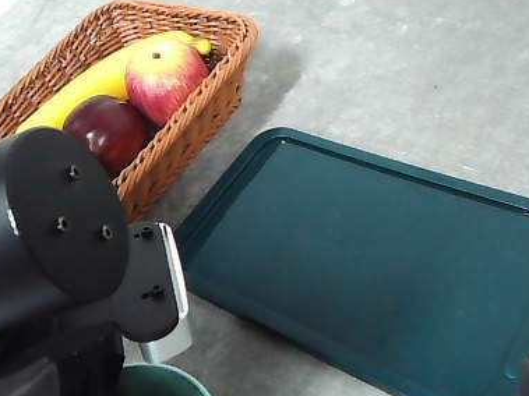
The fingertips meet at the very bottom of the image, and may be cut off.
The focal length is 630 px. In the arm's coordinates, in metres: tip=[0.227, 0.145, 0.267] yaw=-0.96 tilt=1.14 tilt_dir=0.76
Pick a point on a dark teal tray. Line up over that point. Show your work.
Dark teal tray: pixel (388, 264)
Where the gripper would land: below the picture
Offset right in the picture: about 0.003 m
Offset up in the picture: about 0.207 m
Picture right, in the arm's axes = (cos(yaw), sin(yaw)) = (cos(-0.96), sin(-0.96)) = (0.574, -0.819)
Picture up, in the arm's axes = (-sin(yaw), cos(yaw)) = (0.819, 0.574)
Move = offset right * picture right + offset up * picture up = 0.003 * (0.574, -0.819) + 0.207 * (0.819, 0.574) = (0.171, 0.116) m
New position = tip + move = (0.227, 0.145) + (0.171, 0.116) = (0.398, 0.261) m
Distance to move = sqrt(0.171^2 + 0.116^2) = 0.207 m
Lined up to begin with (within 0.02 m)? 0.207 >= 0.02, so no
